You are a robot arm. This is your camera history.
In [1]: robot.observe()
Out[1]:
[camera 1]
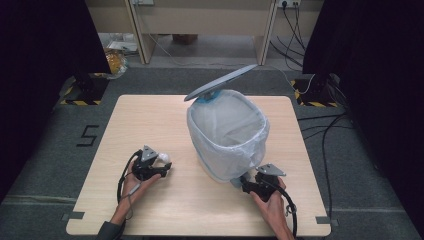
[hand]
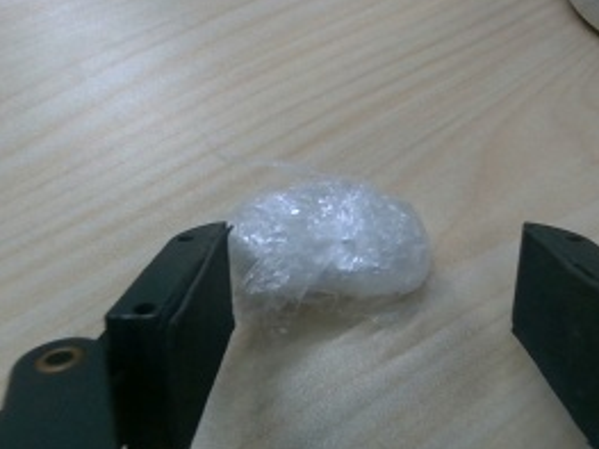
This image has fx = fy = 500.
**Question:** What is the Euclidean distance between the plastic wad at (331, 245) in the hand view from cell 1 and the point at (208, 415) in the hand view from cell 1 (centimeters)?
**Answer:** approximately 4.5 centimeters

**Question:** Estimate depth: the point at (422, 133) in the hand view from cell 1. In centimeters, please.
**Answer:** approximately 14.4 centimeters

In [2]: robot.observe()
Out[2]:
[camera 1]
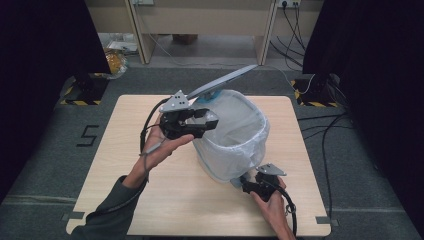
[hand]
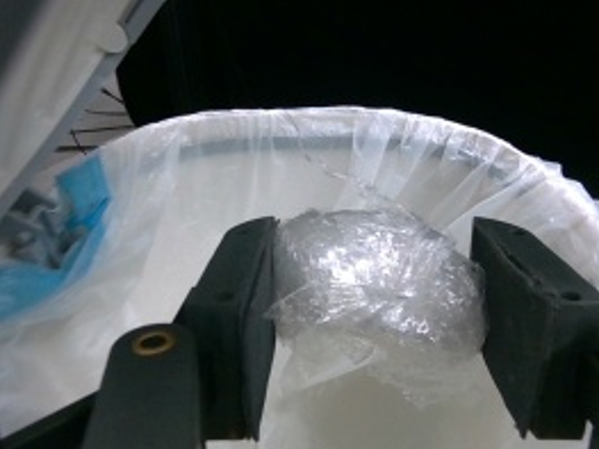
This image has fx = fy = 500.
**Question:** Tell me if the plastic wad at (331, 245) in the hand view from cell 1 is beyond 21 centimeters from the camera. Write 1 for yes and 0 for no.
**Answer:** 0

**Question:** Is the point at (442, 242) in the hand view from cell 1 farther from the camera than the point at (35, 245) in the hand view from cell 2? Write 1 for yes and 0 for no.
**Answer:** 0

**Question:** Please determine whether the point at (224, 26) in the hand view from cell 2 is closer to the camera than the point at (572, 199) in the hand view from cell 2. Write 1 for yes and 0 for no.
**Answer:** 0

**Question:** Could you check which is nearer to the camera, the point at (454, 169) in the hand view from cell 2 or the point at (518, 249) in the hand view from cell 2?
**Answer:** the point at (518, 249) in the hand view from cell 2

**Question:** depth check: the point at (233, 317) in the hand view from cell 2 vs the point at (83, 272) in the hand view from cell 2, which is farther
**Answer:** the point at (83, 272) in the hand view from cell 2

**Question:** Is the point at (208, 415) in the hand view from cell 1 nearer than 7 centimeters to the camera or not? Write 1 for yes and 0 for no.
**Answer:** 0

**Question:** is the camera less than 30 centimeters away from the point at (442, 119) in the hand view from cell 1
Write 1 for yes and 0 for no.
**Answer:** 1

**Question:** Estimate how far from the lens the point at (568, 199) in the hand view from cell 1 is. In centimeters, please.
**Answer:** approximately 12.7 centimeters

